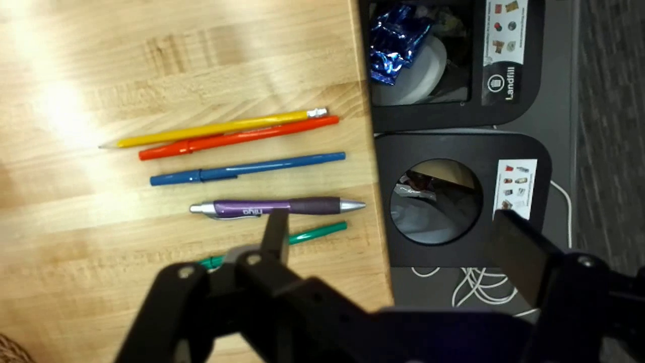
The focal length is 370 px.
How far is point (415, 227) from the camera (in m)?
0.94
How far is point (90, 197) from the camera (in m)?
0.30
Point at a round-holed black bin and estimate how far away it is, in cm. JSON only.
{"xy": [453, 255], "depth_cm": 86.2}
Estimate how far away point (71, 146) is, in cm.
28.8
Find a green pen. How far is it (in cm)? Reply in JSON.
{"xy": [318, 232], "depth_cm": 29.8}
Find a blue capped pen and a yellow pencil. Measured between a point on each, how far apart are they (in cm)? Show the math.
Blue capped pen: at (252, 166), depth ≈ 28.4 cm
Yellow pencil: at (216, 129), depth ≈ 27.7 cm
Gap in the image plane ≈ 3.8 cm
Depth gap = 28.4 - 27.7 = 0.7 cm
Distance = sqrt(gap in the image plane^2 + depth gap^2) = sqrt(3.8^2 + 0.7^2) = 3.9 cm
